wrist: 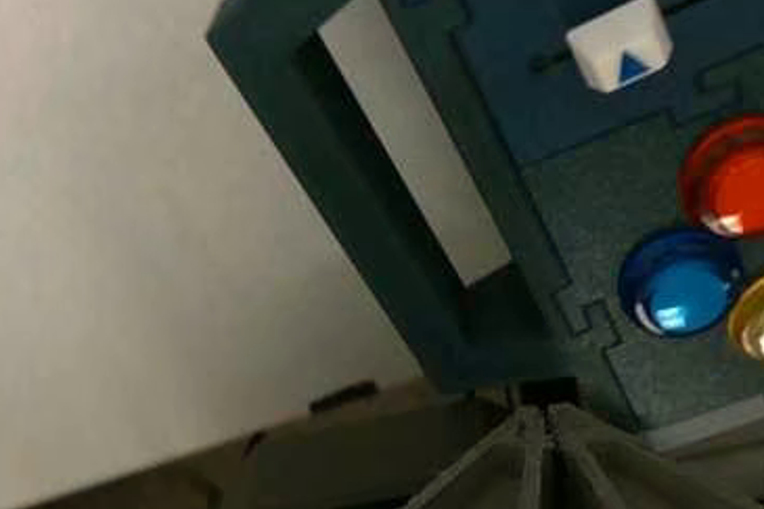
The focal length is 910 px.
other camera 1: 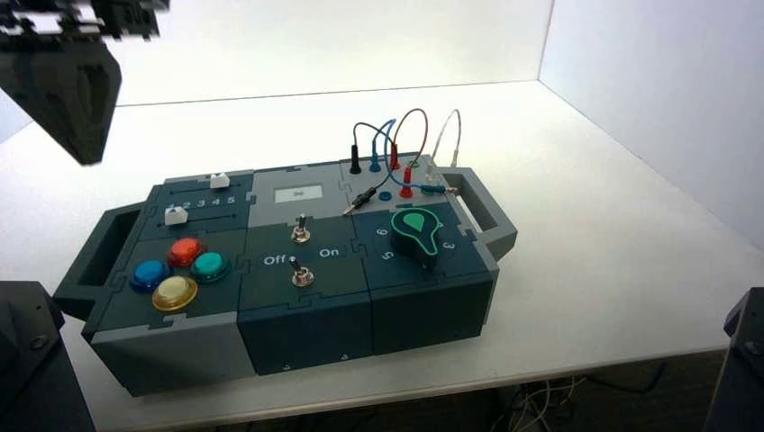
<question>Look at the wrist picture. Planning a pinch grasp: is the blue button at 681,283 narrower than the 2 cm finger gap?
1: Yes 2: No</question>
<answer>2</answer>
